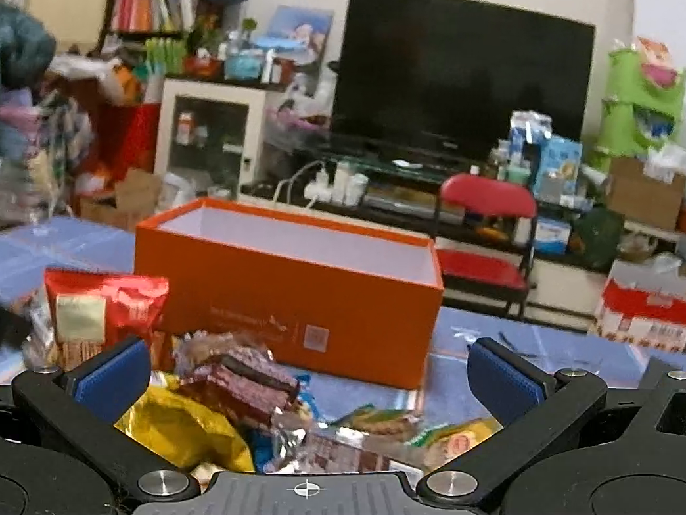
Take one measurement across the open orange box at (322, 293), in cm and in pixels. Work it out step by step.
True size ≈ 28.2 cm
Opposite edges: (135, 256), (436, 317)
Size in the image = √((436 - 135)² + (317 - 256)²) = 307 px
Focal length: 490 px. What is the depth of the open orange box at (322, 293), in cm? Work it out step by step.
Depth = focal length · true size / size in the image = 490 · 28.2 / 307 = 45.0 cm
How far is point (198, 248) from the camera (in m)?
0.432
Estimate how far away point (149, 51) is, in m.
2.193
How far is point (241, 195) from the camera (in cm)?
183.2
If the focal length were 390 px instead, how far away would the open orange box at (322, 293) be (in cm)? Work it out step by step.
Depth = focal length · true size / size in the image = 390 · 28.2 / 307 = 35.8 cm
